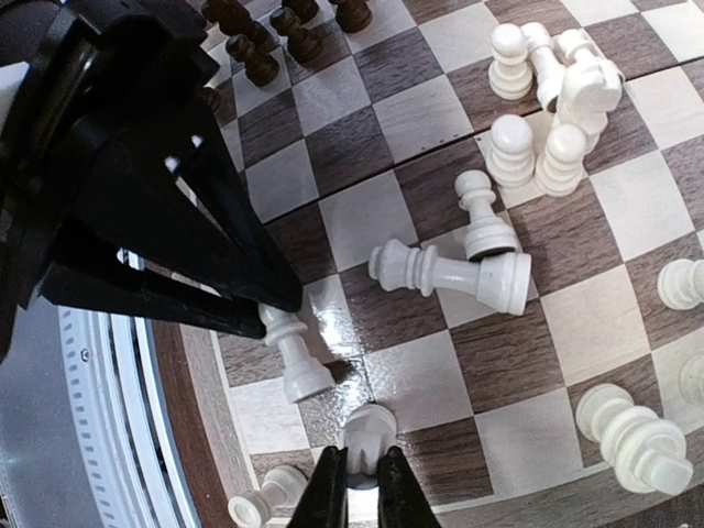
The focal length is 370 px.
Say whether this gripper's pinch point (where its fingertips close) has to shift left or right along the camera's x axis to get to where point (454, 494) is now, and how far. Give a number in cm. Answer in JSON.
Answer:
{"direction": "right", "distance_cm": 3.1}

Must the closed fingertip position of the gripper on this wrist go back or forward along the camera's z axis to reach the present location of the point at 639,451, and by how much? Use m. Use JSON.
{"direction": "back", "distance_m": 0.041}

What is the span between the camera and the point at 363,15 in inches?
5.46

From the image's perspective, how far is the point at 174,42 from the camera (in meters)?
0.071

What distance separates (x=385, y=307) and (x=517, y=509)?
84 mm

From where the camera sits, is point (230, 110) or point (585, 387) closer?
point (585, 387)

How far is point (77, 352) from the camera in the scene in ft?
0.748

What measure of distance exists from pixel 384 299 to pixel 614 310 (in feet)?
0.248

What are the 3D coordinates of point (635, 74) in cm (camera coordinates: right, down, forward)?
(10.2, -6.8, 9.8)

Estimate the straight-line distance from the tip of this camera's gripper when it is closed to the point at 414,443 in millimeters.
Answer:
28

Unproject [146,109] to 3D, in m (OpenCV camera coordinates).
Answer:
(-0.055, -0.039, 0.081)

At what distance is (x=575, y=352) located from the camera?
99 millimetres

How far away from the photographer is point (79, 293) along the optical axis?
0.085 metres

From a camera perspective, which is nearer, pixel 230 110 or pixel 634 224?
pixel 634 224

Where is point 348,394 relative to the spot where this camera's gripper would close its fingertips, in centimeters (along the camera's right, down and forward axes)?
(-0.5, -0.8, 3.2)

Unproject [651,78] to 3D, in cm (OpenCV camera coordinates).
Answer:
(10.8, -6.7, 9.6)

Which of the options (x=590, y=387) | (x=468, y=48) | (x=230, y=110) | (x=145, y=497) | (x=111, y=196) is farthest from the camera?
(x=145, y=497)

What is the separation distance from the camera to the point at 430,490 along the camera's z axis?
0.109 m

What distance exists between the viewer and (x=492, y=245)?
9.8cm

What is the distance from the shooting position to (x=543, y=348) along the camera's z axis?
0.103m

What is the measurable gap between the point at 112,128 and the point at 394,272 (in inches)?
3.29

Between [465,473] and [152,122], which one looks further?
[465,473]

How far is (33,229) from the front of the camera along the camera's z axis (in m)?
0.068

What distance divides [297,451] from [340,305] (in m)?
0.059

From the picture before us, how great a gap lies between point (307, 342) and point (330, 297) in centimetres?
1.9

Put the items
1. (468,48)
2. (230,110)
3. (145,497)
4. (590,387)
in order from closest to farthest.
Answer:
1. (590,387)
2. (468,48)
3. (230,110)
4. (145,497)

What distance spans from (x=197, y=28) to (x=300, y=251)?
0.279ft
